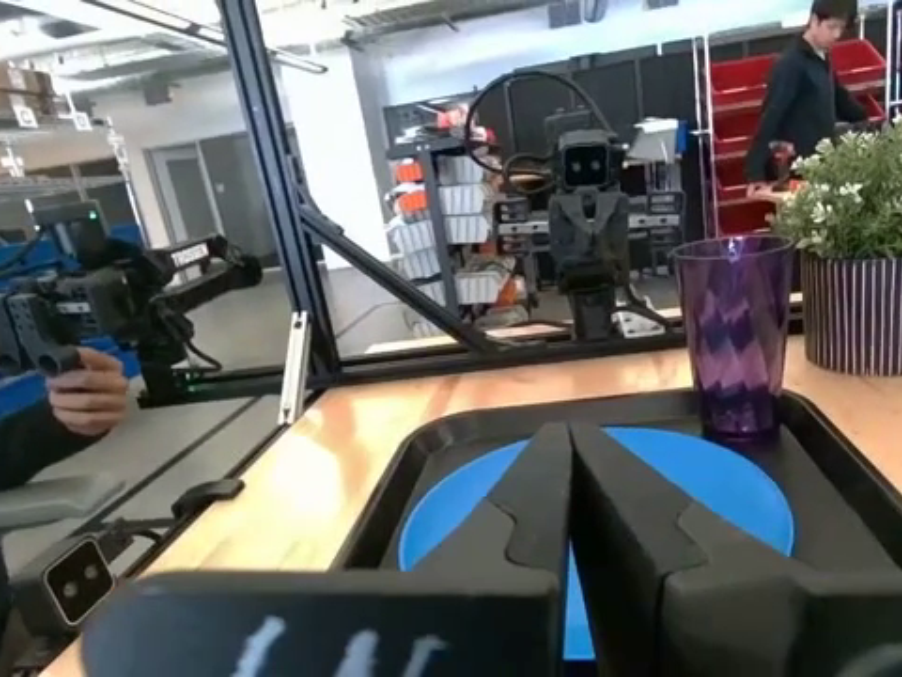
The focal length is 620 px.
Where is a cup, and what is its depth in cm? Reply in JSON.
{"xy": [733, 269], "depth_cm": 44.6}
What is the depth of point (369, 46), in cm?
485.8
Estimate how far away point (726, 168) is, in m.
3.999
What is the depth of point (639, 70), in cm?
415.0
